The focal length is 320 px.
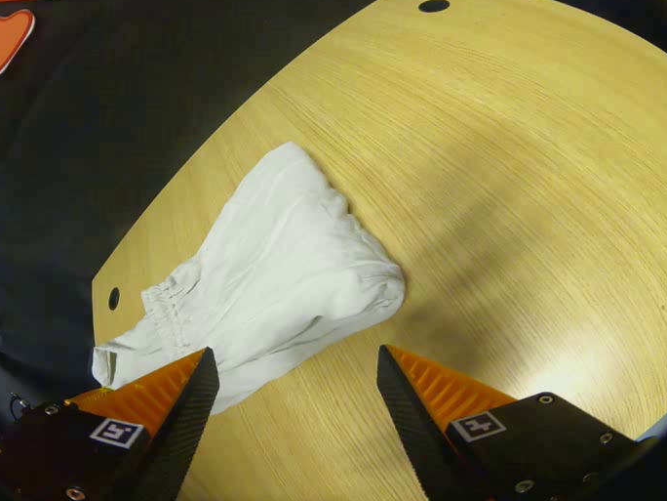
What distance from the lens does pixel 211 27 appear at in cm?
32.1

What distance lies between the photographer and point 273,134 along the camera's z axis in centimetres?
43.0

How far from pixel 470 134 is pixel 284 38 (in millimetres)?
373

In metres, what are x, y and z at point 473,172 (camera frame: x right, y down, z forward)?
(0.133, -0.078, 0.262)

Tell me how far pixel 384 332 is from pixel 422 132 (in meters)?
0.230

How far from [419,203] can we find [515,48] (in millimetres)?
266

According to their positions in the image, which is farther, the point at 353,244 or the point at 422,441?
the point at 353,244

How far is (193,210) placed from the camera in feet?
1.592

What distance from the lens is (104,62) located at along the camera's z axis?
0.879ft

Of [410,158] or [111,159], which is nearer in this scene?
[410,158]

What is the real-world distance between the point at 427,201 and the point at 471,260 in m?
0.076

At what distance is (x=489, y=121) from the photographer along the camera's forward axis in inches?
10.33

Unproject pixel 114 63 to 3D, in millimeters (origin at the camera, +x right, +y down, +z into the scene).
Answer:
(-301, -295, 281)

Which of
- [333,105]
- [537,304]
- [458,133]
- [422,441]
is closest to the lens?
[422,441]

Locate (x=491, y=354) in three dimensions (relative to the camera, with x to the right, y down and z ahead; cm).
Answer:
(12.8, 9.6, 21.4)

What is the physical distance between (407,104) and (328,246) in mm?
218

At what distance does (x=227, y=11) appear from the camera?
308 mm

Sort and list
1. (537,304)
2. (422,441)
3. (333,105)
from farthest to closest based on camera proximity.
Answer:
(333,105)
(537,304)
(422,441)

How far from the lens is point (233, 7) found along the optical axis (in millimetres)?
306

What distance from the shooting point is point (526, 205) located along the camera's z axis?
0.749 feet

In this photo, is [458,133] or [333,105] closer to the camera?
[458,133]

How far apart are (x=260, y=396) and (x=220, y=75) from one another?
532 millimetres

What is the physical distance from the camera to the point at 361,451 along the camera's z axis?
239mm
